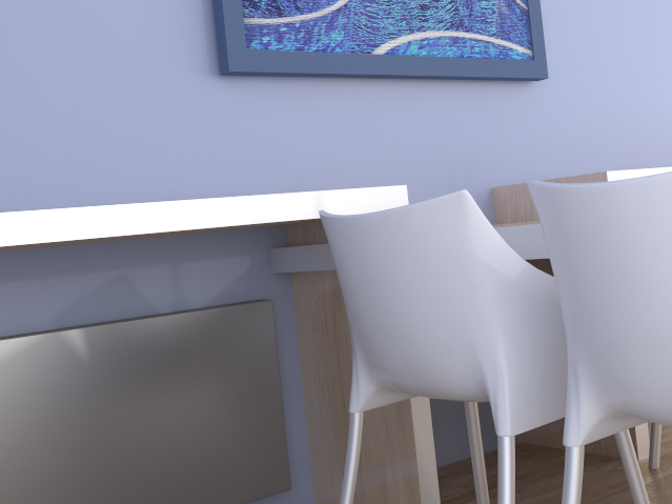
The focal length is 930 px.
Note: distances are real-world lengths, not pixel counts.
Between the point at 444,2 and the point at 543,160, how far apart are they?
2.25 ft

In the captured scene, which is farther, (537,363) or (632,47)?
(632,47)

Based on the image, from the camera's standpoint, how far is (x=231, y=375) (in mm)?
2385

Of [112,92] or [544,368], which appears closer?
[544,368]

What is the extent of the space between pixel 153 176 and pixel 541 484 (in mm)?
1339

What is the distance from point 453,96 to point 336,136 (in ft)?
1.66

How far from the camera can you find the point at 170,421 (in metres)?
2.28

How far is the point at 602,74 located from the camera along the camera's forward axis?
345cm

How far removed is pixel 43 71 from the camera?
221 cm

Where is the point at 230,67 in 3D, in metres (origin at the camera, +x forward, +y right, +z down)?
(2.43, -0.28, -0.48)

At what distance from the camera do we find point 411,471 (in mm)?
2255

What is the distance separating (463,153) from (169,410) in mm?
1304

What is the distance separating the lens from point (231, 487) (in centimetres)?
237

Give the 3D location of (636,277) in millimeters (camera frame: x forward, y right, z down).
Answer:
(1288, 413, 34)

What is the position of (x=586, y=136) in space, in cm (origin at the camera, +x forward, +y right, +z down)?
(338, 91, -42)

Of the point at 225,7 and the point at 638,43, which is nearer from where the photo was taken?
the point at 225,7

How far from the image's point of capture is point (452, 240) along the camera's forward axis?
162 cm

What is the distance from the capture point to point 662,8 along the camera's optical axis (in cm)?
370

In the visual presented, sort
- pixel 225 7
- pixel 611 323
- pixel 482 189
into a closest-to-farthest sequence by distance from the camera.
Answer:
pixel 611 323
pixel 225 7
pixel 482 189

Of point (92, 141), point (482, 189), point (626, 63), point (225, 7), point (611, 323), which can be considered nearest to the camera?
point (611, 323)

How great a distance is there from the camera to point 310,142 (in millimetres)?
2661

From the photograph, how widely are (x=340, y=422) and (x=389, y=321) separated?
790 millimetres

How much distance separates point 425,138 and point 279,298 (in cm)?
74
